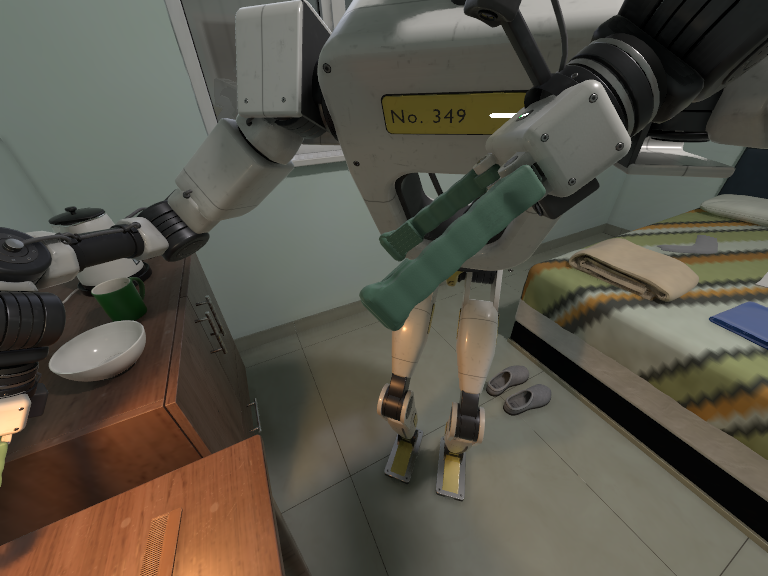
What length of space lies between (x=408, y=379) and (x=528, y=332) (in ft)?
3.365

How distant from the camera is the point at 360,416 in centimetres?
138.4

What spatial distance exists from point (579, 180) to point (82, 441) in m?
0.793

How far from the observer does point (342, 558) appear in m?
0.963

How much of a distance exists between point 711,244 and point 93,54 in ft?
9.280

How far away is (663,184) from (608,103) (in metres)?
3.392

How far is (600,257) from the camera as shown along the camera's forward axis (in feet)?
4.260

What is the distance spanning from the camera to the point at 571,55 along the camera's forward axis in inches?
12.26

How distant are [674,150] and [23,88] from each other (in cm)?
172.8

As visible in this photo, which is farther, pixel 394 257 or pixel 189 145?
pixel 189 145

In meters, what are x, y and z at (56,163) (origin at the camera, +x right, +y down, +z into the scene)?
(-1.173, -0.446, 1.042)

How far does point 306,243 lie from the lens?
1.619m

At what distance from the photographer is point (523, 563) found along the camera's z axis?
3.085 feet

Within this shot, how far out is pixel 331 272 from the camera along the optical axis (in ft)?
5.856

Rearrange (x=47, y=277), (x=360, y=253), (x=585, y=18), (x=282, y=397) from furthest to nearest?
1. (x=360, y=253)
2. (x=282, y=397)
3. (x=47, y=277)
4. (x=585, y=18)

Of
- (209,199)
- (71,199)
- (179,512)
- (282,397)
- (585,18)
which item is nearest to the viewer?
(585,18)

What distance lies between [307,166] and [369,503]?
1478 millimetres

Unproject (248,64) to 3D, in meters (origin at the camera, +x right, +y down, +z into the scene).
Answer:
(-0.204, -0.336, 0.437)

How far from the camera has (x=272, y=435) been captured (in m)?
1.318

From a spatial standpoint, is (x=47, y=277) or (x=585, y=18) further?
(x=47, y=277)

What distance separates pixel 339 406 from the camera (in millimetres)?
1432

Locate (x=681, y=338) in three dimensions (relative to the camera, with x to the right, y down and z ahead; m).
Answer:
(1.034, 0.176, 1.011)

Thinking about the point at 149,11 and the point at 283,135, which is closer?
the point at 283,135
